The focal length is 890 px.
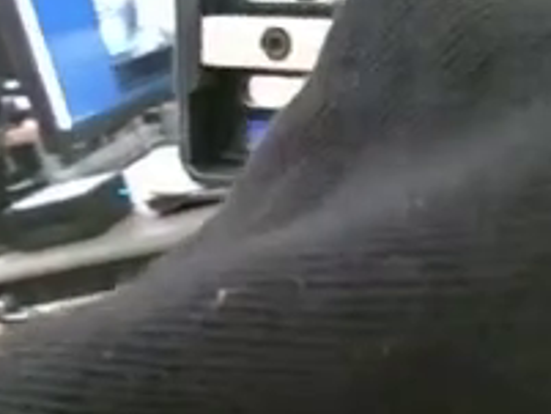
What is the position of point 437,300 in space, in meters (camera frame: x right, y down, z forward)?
(0.012, 0.007, 0.067)

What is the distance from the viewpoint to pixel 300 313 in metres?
0.07

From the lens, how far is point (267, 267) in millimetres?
73

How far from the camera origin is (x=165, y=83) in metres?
1.09

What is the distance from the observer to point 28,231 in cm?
104.1

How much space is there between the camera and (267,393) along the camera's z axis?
6.9 cm

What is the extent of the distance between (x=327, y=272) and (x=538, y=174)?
0.02 m

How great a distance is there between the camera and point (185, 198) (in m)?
1.02

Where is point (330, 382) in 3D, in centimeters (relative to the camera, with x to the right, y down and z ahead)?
(0.4, 1.4, 6.8)

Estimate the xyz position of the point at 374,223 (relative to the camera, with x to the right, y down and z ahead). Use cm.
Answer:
(0.8, 0.2, 7.2)

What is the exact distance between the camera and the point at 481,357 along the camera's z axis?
66 mm

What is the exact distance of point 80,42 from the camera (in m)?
0.94

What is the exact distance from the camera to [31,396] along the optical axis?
0.241 ft
